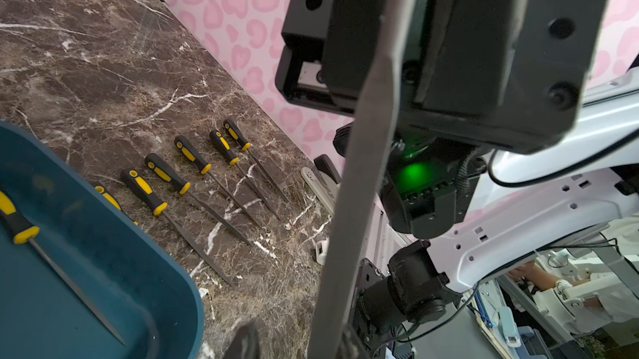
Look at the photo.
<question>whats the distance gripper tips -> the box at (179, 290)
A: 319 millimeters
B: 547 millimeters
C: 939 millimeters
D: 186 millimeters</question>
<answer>D</answer>
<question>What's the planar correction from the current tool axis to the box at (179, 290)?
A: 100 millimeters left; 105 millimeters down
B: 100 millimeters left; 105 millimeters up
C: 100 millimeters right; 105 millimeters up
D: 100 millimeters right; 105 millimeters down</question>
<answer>A</answer>
